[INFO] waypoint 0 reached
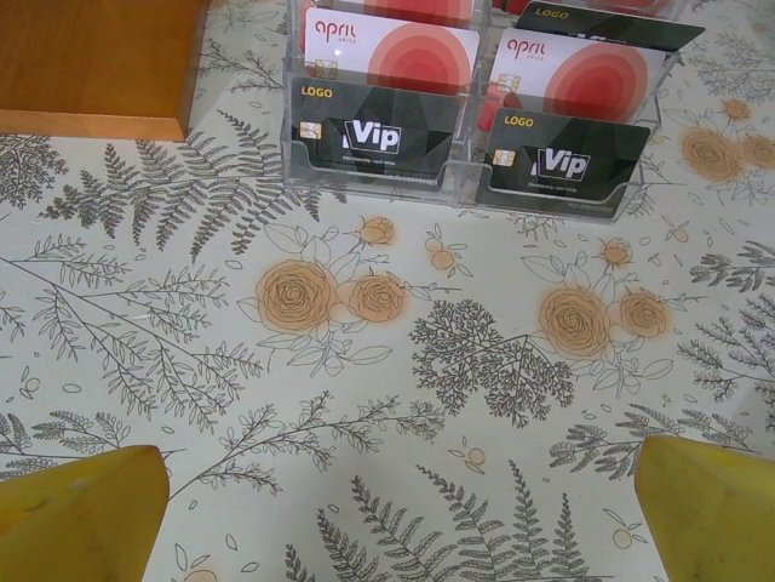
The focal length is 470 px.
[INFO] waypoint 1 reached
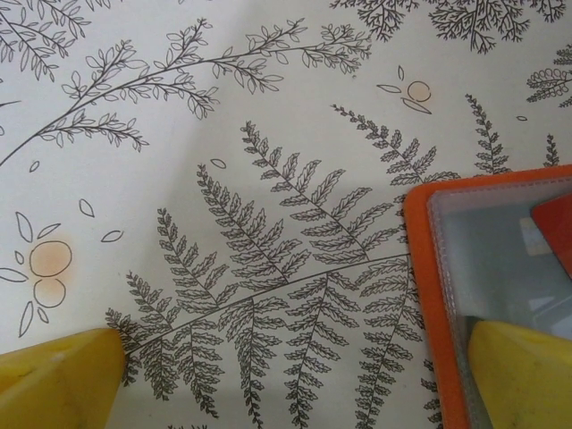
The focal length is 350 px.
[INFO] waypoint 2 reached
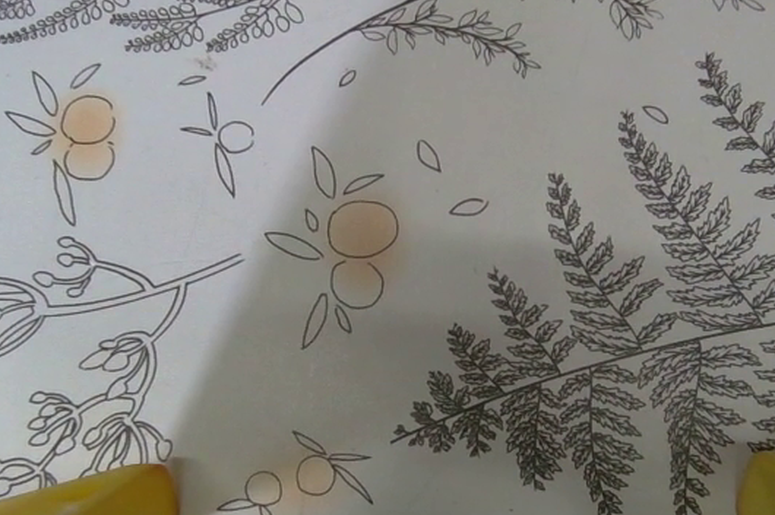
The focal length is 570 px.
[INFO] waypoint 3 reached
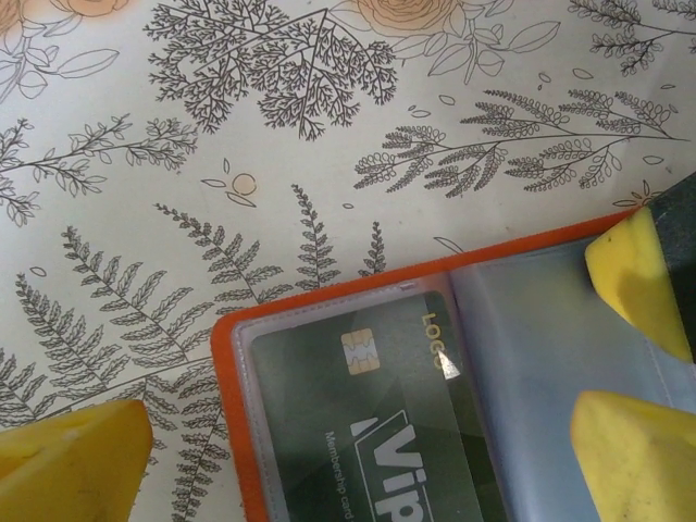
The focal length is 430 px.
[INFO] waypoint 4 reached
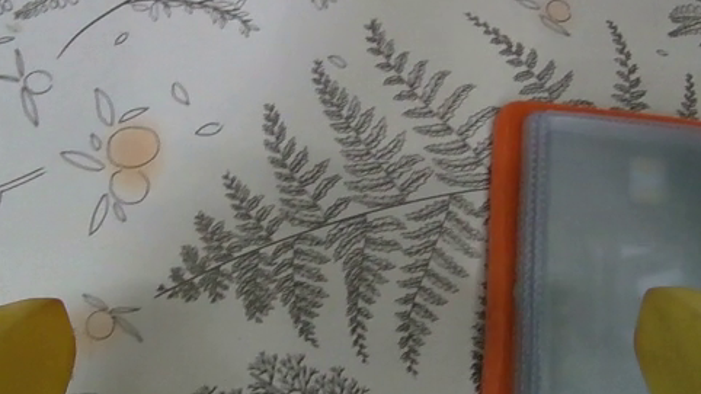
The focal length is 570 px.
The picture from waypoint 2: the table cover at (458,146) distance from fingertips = 60 millimeters
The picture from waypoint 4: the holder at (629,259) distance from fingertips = 95 millimeters
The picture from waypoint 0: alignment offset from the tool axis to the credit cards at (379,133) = 9 millimeters left, 38 millimeters up
